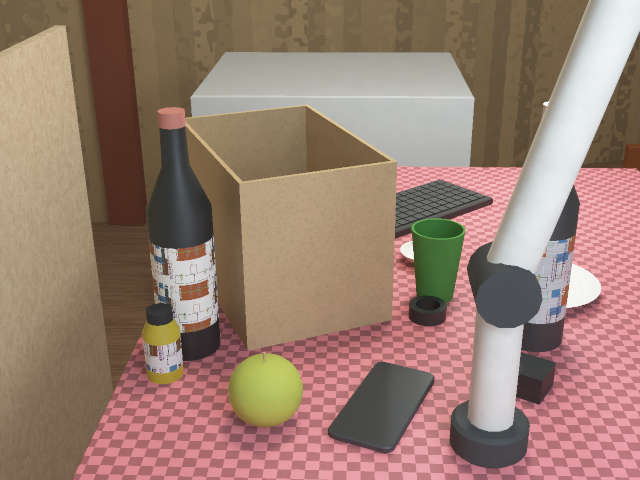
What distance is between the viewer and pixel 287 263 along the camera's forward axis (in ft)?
3.23

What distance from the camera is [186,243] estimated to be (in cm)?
92.9

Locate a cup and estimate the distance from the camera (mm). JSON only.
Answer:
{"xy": [437, 256], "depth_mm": 1081}

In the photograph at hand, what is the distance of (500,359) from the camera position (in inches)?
30.33

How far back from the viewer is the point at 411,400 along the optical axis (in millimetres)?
899

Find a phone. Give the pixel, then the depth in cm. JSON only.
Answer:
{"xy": [382, 407], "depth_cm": 88.7}

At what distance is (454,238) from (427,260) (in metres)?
0.05

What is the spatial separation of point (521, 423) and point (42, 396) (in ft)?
3.22

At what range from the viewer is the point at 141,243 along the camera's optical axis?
318.9cm

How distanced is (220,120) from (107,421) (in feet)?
1.62

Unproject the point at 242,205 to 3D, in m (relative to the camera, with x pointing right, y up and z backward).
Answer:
(-0.089, 0.040, -0.934)

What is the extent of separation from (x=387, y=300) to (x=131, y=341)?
1.61 meters

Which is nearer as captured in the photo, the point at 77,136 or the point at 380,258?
the point at 380,258

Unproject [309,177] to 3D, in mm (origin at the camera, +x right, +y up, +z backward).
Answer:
(-12, 73, -953)

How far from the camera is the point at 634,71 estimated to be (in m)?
3.91

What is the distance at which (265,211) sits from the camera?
37.33 inches

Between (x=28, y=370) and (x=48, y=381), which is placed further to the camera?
(x=48, y=381)

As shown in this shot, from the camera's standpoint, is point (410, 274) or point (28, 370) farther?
point (28, 370)

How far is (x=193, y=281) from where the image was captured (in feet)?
3.12
